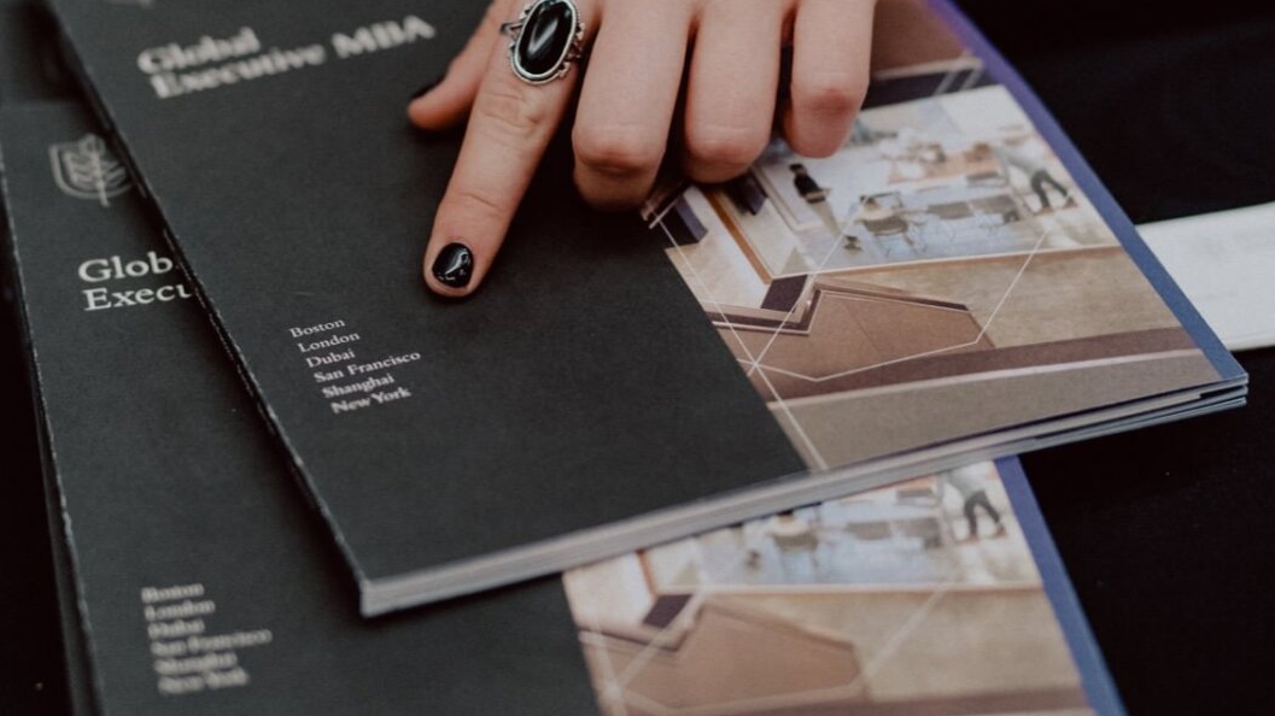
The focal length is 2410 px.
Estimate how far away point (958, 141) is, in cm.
54.9
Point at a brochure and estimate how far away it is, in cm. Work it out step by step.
Position in the image: (583, 304)
Endpoints: (106, 122), (1234, 400)
Apparent size = sqrt((1234 - 106)^2 + (400 - 122)^2) = 1162 px
Actual size ≈ 24.4 cm
Distance = focal length * actual size / apparent size = 2410 * 24.4 / 1162 = 50.6 cm
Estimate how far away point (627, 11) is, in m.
0.534
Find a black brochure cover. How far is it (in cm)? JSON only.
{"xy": [490, 675], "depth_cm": 44.3}
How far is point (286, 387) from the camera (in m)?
0.478
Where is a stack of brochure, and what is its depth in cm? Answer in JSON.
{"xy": [536, 439], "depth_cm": 47.1}
